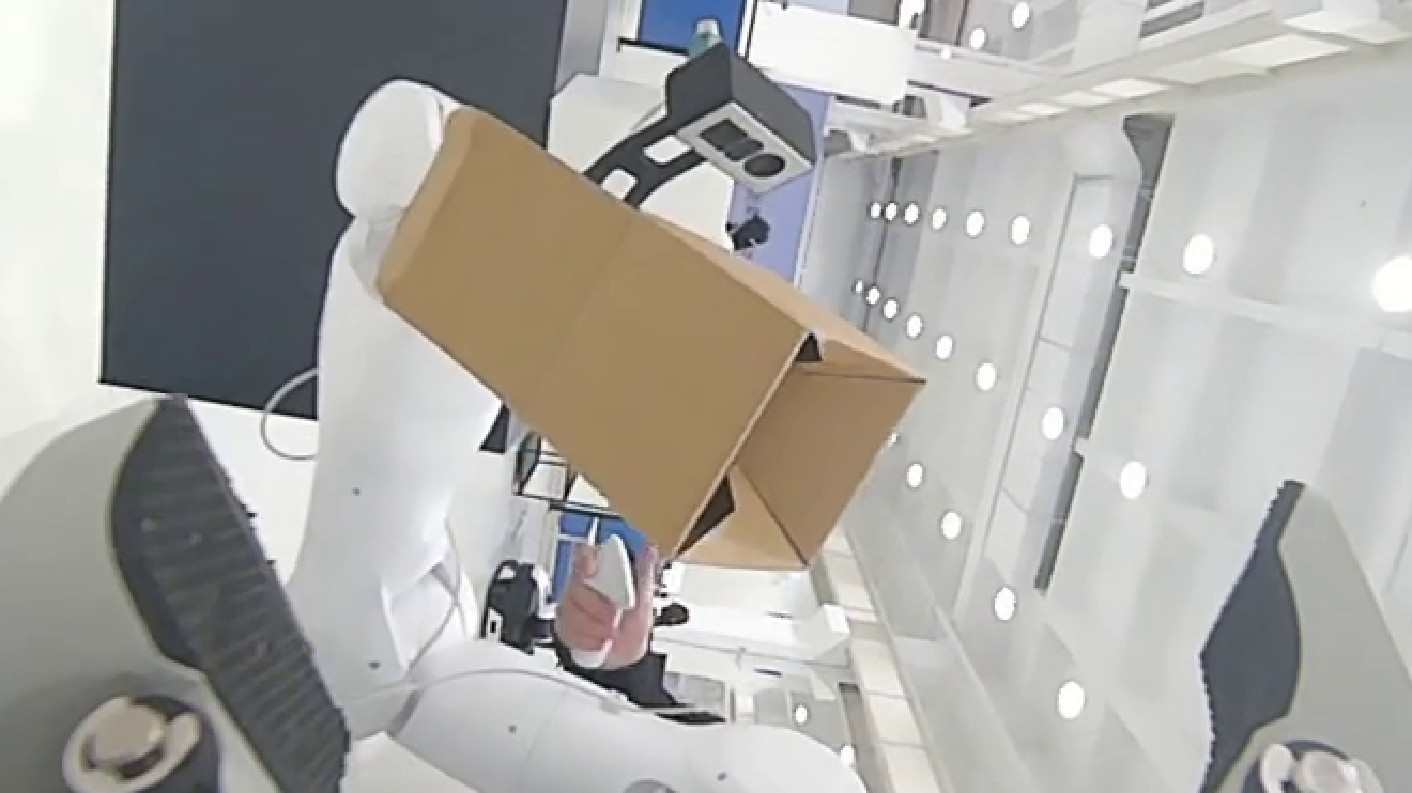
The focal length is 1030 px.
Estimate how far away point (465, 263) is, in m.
0.358
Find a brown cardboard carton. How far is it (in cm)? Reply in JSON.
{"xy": [719, 407], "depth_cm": 29.9}
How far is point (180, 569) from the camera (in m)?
0.084
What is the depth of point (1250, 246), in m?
6.185
